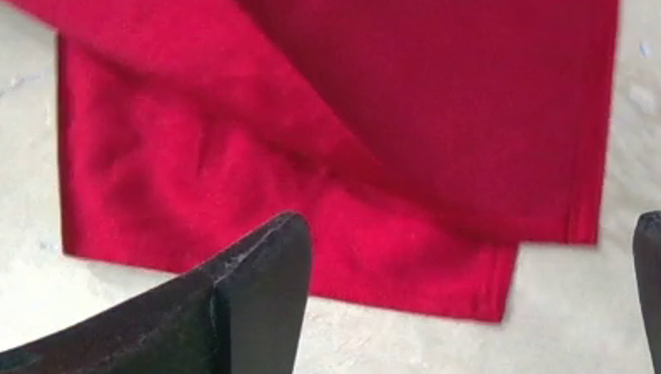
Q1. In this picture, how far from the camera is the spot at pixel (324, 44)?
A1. 10.4 inches

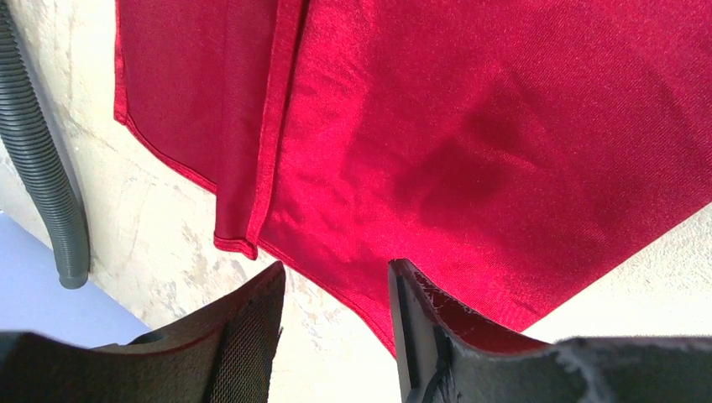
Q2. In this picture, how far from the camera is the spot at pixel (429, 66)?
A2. 5.2 inches

